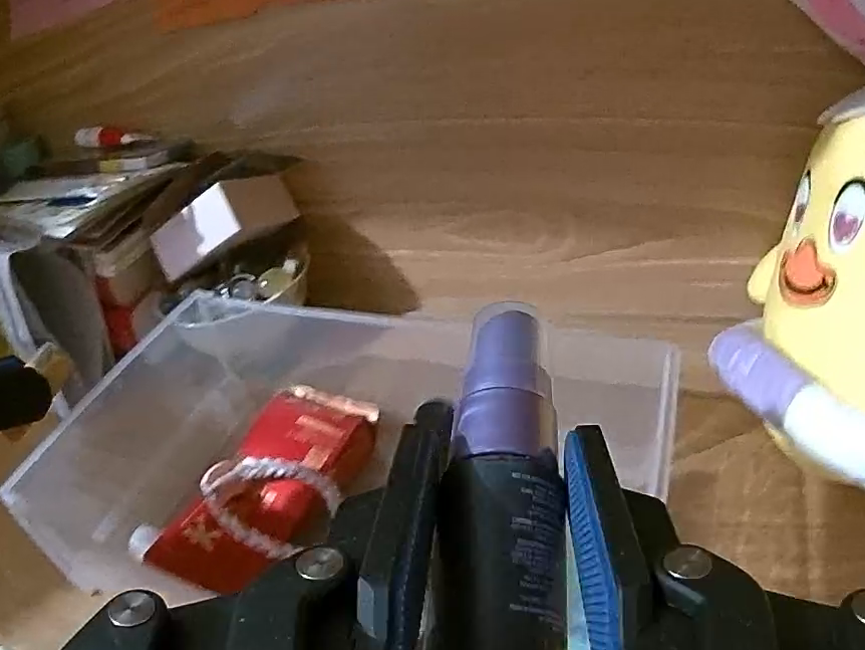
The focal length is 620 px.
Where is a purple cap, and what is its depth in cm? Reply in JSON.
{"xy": [503, 413], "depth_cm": 11.8}
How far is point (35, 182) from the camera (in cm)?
35.0
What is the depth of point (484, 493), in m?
0.102
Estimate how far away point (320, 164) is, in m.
0.390
